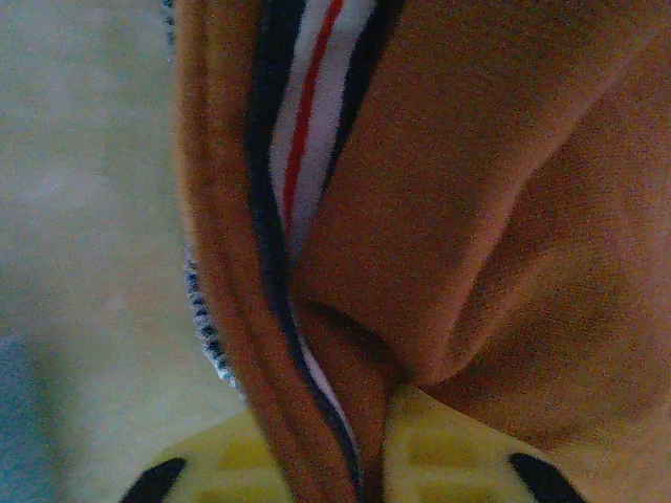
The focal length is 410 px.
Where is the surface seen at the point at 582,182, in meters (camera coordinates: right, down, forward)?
(0.078, -0.022, 0.130)

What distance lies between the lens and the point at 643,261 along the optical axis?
0.144 m

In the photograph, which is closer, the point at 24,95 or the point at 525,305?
the point at 24,95

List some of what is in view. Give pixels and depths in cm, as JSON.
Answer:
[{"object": "orange-brown garment", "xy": [472, 210], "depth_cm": 8.7}]

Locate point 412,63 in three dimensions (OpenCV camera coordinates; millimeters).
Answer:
(15, -39, 84)

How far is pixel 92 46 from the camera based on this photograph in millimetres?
109

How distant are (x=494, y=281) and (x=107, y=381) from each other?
110 mm

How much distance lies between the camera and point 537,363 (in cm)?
13.3

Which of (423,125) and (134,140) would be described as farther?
(134,140)

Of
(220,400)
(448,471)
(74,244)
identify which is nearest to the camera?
(448,471)

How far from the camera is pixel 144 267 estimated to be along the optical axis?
4.57 inches

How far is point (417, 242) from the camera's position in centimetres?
8.9

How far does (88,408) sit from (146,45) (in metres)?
0.102

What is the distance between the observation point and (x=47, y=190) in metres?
0.104

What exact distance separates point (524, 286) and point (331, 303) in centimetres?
6.4

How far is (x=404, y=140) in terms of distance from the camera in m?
0.085

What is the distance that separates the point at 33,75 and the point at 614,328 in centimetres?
19.3

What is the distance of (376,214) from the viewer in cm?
8.8
